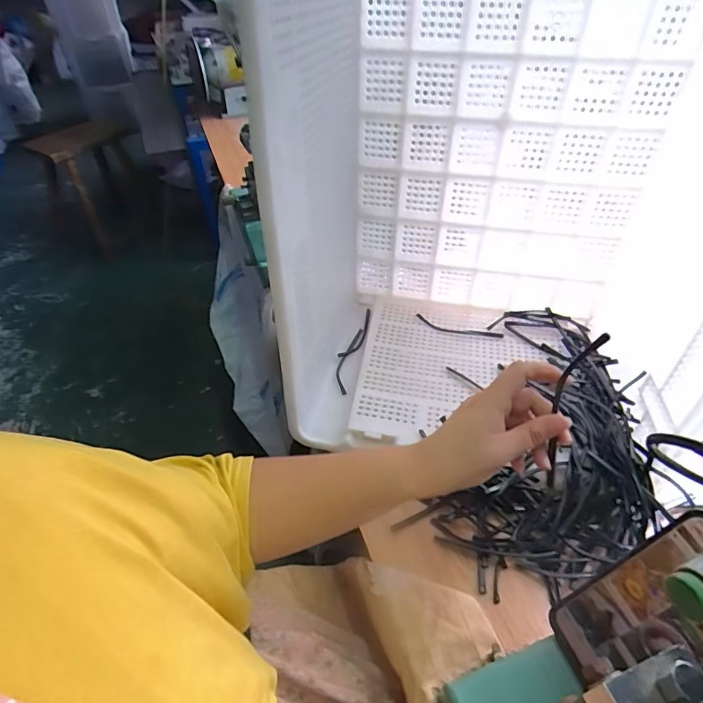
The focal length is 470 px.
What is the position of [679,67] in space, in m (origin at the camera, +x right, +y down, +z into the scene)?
(0.368, -0.318, 0.524)

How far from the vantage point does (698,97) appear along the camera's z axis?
0.540 meters

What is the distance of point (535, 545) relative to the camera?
0.486 metres

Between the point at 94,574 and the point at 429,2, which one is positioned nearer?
the point at 94,574

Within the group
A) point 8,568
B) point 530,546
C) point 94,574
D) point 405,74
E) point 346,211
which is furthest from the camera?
point 346,211

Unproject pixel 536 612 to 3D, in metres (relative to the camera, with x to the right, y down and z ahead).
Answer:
(0.181, 0.257, 0.460)

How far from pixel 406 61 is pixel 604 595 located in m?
0.596

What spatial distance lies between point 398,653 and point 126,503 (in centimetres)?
31.1

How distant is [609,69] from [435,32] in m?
0.202

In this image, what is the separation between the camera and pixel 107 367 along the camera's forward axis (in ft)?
5.870

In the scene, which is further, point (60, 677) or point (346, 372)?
point (346, 372)

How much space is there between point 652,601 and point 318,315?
0.434m

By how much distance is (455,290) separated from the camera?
753mm

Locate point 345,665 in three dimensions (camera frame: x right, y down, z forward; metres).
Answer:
(-0.006, 0.310, 0.462)

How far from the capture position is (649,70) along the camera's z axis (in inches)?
20.71

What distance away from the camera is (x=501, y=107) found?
0.579 m

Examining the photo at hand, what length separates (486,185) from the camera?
0.641m

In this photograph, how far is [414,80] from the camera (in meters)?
0.581

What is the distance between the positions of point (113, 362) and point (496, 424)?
5.828 ft

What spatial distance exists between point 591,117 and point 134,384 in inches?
65.09

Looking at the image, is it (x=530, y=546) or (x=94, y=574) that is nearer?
(x=94, y=574)

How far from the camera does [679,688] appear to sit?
240 millimetres

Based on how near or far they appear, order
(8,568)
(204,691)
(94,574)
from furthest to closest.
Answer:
(204,691), (94,574), (8,568)
